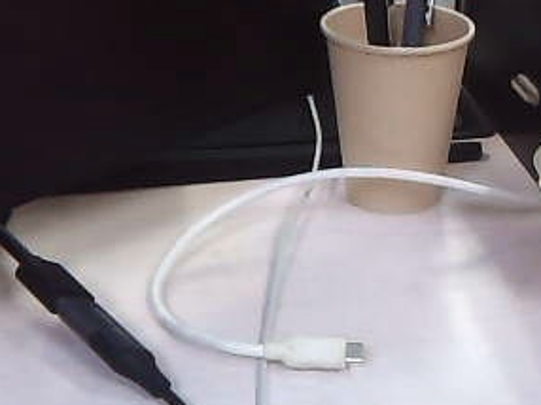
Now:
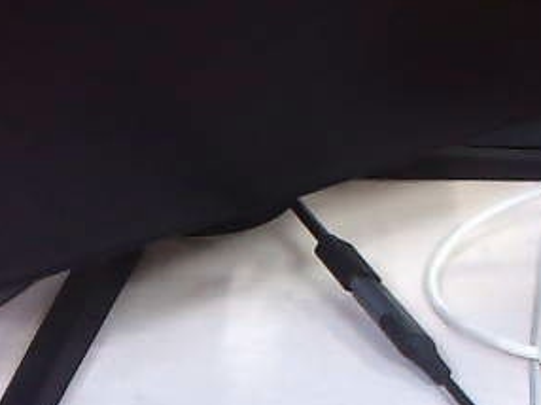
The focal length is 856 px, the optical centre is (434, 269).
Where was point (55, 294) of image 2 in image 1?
out of view
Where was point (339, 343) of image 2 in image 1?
[51, 370]
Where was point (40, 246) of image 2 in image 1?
out of view
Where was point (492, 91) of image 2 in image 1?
[198, 91]
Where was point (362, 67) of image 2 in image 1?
[36, 76]
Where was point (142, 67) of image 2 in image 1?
out of view
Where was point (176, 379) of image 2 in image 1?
out of view
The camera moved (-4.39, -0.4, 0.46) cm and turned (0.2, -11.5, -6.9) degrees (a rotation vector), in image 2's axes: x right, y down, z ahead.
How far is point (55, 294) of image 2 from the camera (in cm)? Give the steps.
Same point in image 1: out of view, so can't triangulate
Depth ~ 37.7 cm
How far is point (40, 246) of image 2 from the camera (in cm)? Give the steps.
Same point in image 1: out of view, so can't triangulate
Depth ~ 30.0 cm
